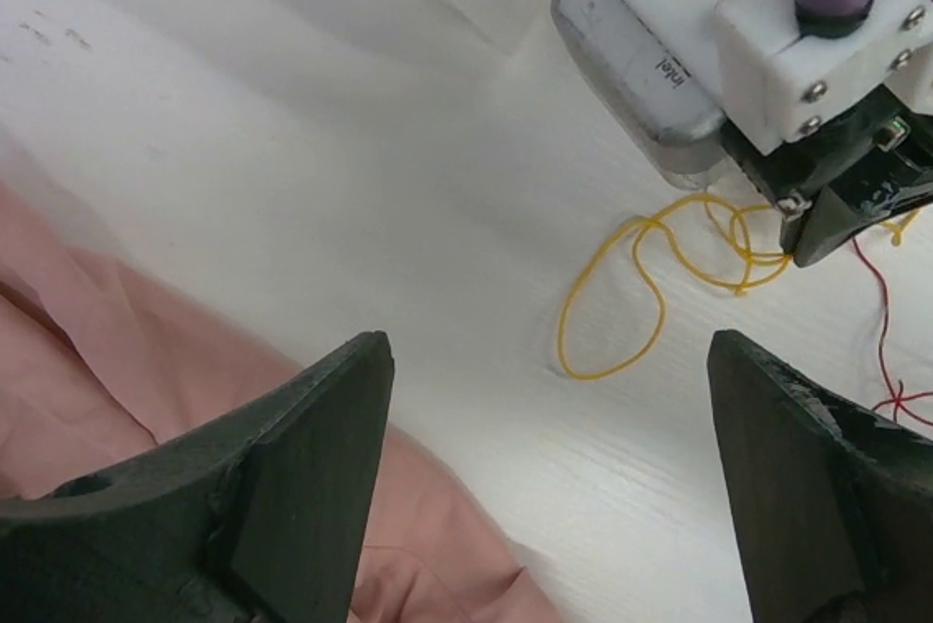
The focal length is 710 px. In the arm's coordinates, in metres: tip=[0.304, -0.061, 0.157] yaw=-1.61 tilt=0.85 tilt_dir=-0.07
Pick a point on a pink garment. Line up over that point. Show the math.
Pink garment: at (36, 362)
Spot straight below the gripper: (541, 288)
Error right in the picture ≈ -0.186 m
Error up in the picture ≈ -0.022 m
Picture right, in the arm's axes = (cos(yaw), sin(yaw)) = (cos(-1.61), sin(-1.61)) = (-0.039, -0.999)
Picture up, in the arm's axes = (-sin(yaw), cos(yaw)) = (0.999, -0.039)
Move = error right · picture right + error up · picture up = -0.186 · (-0.039, -0.999) + (-0.022) · (0.999, -0.039) = (-0.015, 0.187) m
Goal = tip + move = (0.304, -0.061) + (-0.015, 0.187) = (0.289, 0.126) m
Length of the move = √((-0.015)² + 0.187²) = 0.188 m
Lined up to begin with (within 0.02 m)? 0.188 ≥ 0.02, so no
